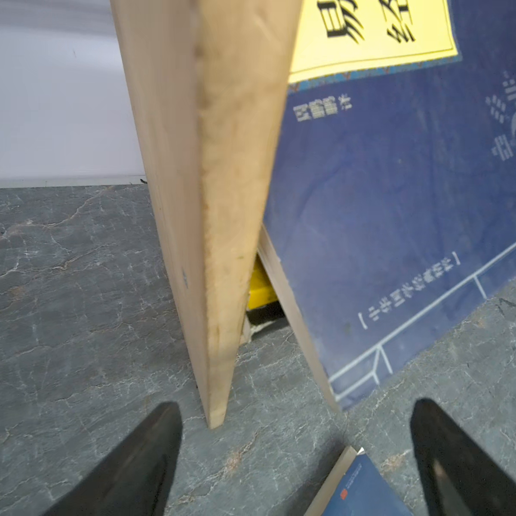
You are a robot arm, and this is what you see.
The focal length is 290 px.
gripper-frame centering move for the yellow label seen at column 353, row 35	right 0.9 in; up 4.2 in
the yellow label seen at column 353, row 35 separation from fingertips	4.8 in
